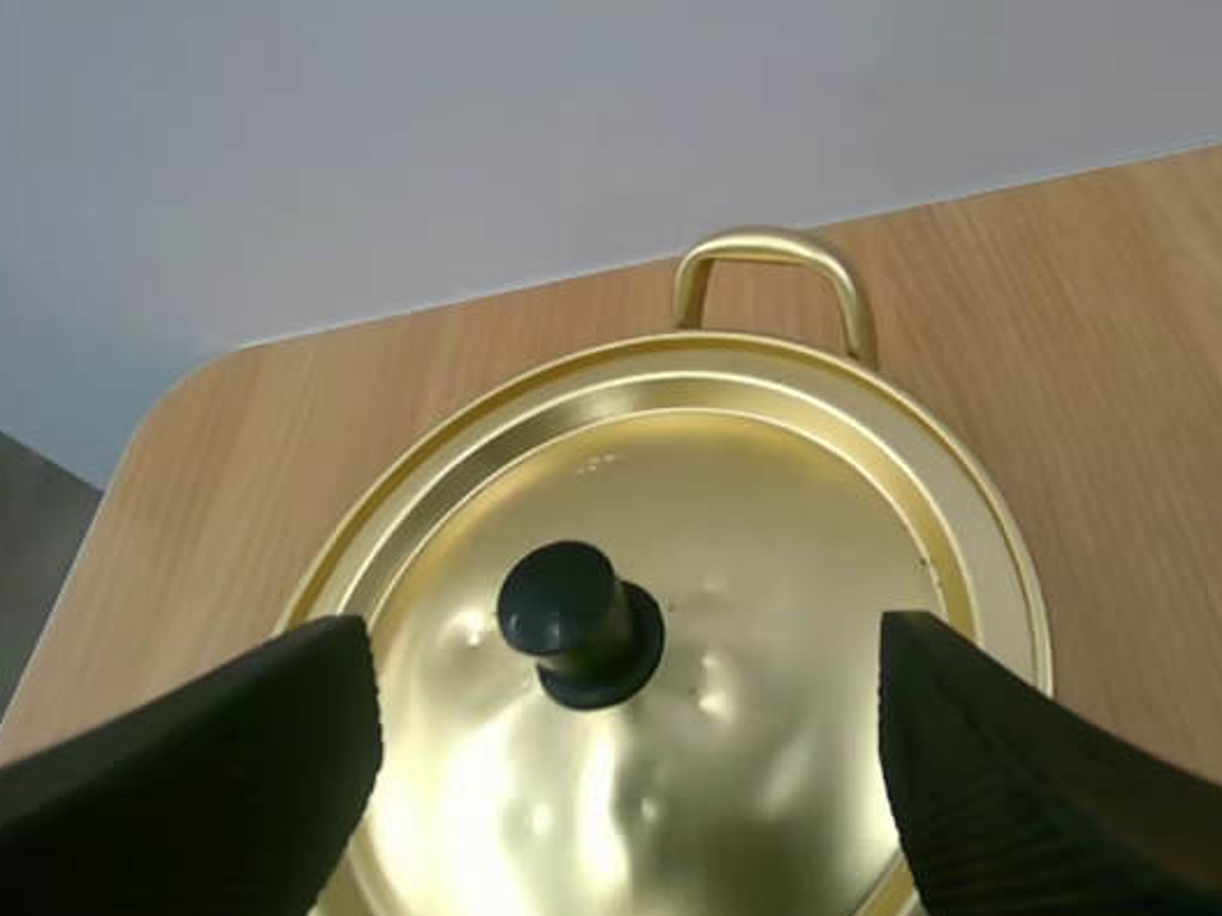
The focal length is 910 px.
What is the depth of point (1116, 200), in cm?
31.8
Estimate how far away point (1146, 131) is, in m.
0.324
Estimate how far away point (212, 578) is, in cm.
32.9
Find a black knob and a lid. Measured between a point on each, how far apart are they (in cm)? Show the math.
Black knob: pixel (592, 629), depth: about 15.9 cm
Lid: pixel (592, 745), depth: about 16.9 cm
Difference across the image: about 2.4 cm
Depth difference = 16.9 - 15.9 = 1.0 cm
Total distance = sqrt(difference across the image^2 + depth difference^2) = sqrt(2.4^2 + 1.0^2) = 2.6 cm
